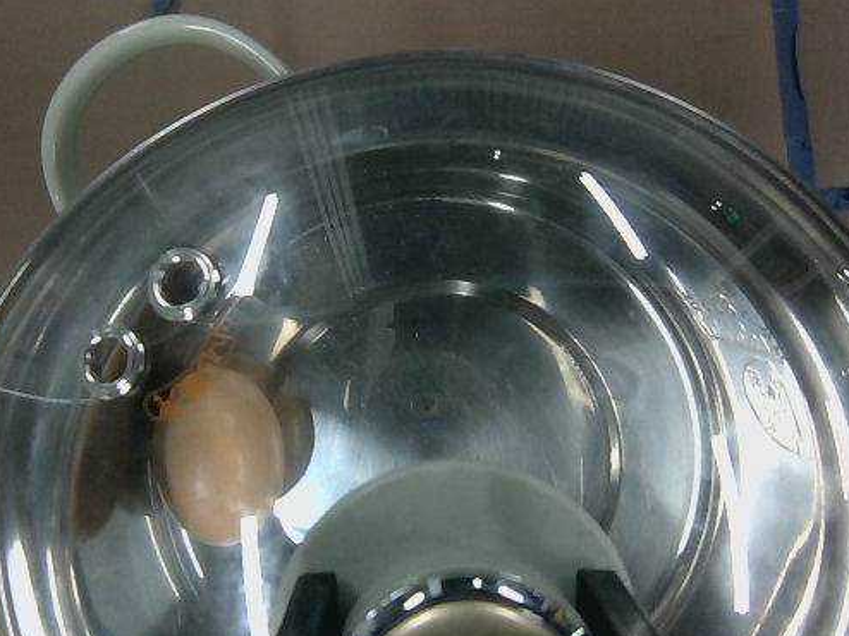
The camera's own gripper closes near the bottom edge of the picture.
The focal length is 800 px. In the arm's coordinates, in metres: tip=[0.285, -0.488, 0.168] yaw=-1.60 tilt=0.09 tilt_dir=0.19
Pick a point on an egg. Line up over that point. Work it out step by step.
Egg: pixel (222, 439)
Spot straight below the gripper: (454, 614)
Offset right in the picture ≈ -0.069 m
Offset up in the picture ≈ 0.021 m
Picture right, in the arm's axes = (cos(yaw), sin(yaw)) = (cos(-1.60), sin(-1.60)) = (-0.029, -1.000)
Picture up, in the arm's axes = (-sin(yaw), cos(yaw)) = (1.000, -0.029)
Move = offset right · picture right + offset up · picture up = -0.069 · (-0.029, -1.000) + 0.021 · (1.000, -0.029) = (0.023, 0.068) m
Target = tip + move = (0.285, -0.488) + (0.023, 0.068) = (0.308, -0.420) m
Distance to move = √(0.023² + 0.068²) = 0.072 m
Lined up already (within 0.02 m)? 0.072 ≥ 0.02, so no
